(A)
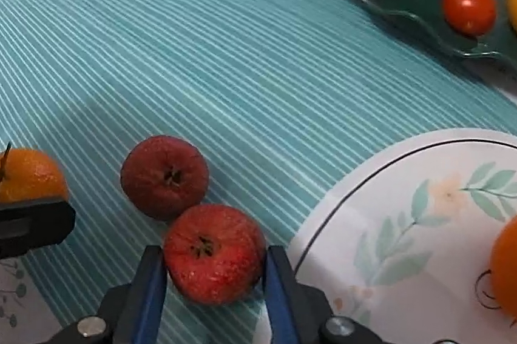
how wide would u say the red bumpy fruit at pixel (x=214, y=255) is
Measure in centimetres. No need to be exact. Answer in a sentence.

I'd say 3 centimetres.

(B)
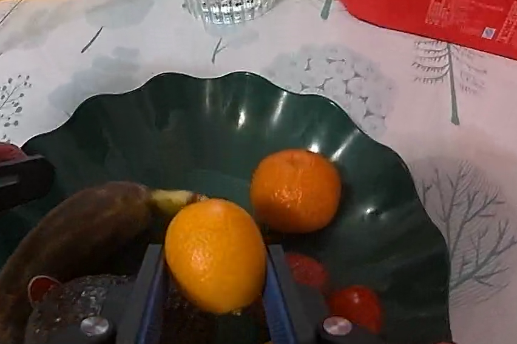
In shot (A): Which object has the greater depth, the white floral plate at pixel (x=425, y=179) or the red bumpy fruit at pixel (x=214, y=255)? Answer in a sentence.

I'd go with the white floral plate.

